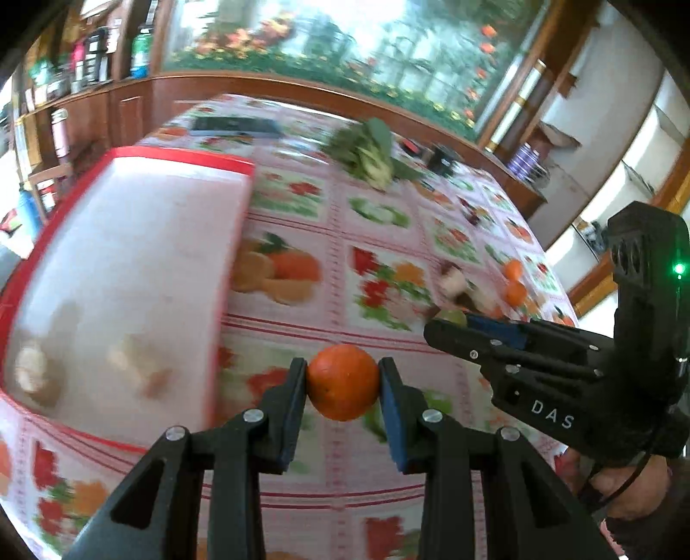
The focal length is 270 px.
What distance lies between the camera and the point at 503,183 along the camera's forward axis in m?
1.23

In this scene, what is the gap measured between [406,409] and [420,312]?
180 mm

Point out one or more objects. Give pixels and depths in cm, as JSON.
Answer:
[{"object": "red tray", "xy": [186, 155], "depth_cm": 23.9}, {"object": "tablecloth", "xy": [301, 224], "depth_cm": 27.0}]

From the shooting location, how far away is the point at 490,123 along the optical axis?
3.529 feet

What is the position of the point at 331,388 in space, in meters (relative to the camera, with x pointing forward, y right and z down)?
(0.102, -0.004, 0.037)

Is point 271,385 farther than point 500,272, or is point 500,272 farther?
point 500,272

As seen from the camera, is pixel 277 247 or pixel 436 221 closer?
pixel 277 247

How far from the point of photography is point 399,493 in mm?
143

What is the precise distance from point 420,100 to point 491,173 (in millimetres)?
577

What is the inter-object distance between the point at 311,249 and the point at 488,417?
23.7 cm

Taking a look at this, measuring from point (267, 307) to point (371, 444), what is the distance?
0.13 meters

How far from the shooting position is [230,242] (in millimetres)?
187

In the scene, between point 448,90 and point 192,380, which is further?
point 448,90

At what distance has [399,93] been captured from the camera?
1.01 metres

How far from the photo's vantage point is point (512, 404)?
8.1 centimetres

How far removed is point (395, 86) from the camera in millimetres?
983

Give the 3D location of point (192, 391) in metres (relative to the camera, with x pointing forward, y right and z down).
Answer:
(0.141, -0.095, 0.060)

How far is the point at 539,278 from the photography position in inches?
15.92
